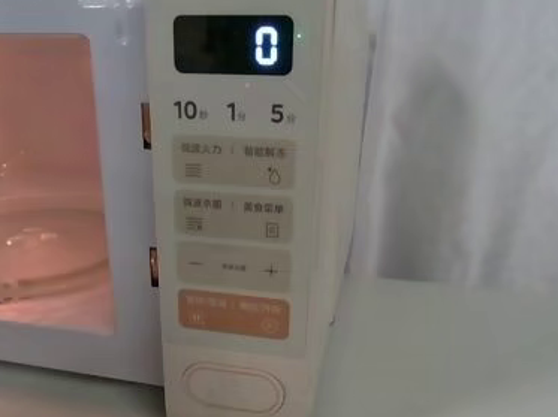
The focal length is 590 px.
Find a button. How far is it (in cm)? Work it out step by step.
Pixel: (229, 387)
Opposite edges: (184, 381), (283, 395)
Size in pixels = sqrt((283 - 184)^2 + (395 - 381)^2) = 100 px
True size: about 5.6 cm
Depth = focal length * true size / size in pixels = 590 * 5.6 / 100 = 33.0 cm
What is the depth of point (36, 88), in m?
0.61
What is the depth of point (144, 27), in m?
0.26
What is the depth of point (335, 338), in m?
0.45
